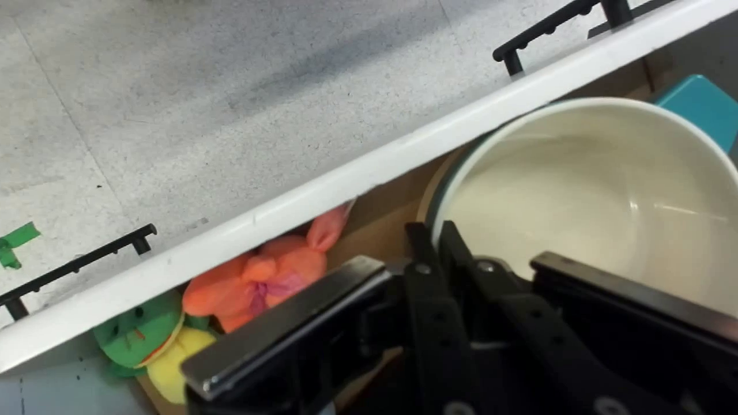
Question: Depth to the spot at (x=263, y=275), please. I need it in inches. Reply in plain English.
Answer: The depth of the spot at (x=263, y=275) is 7.3 in.

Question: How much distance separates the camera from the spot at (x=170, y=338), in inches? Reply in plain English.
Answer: The camera sees the spot at (x=170, y=338) at a depth of 7.9 in.

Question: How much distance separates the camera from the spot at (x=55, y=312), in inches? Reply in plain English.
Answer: Relative to the camera, the spot at (x=55, y=312) sits at a depth of 5.8 in.

